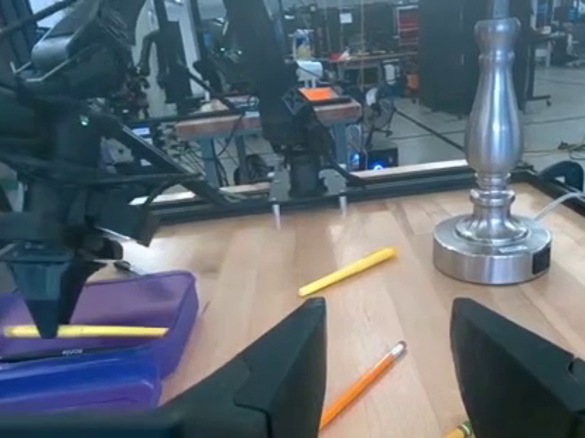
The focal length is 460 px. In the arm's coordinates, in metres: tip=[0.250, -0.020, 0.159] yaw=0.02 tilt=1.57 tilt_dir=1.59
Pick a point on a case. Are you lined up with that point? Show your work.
Case: at (137, 318)
Where the gripper would land if lowered straight down: below the image
Offset right in the image ~ -0.229 m
Offset up in the image ~ 0.297 m
Image right, in the arm's axes = (cos(yaw), sin(yaw)) = (cos(0.02), sin(0.02)) = (1.000, 0.020)
Image up, in the arm's axes = (-sin(yaw), cos(yaw)) = (-0.020, 1.000)
Move = offset right * image right + offset up * image up = -0.229 * (1.000, 0.020) + 0.297 * (-0.020, 1.000) = (-0.235, 0.292) m
New position = tip + move = (0.250, -0.020) + (-0.235, 0.292) = (0.015, 0.272) m
Length of the move = sqrt((-0.235)**2 + 0.292**2) = 0.375 m
Lined up (within 0.02 m)? 0.375 >= 0.02, so no
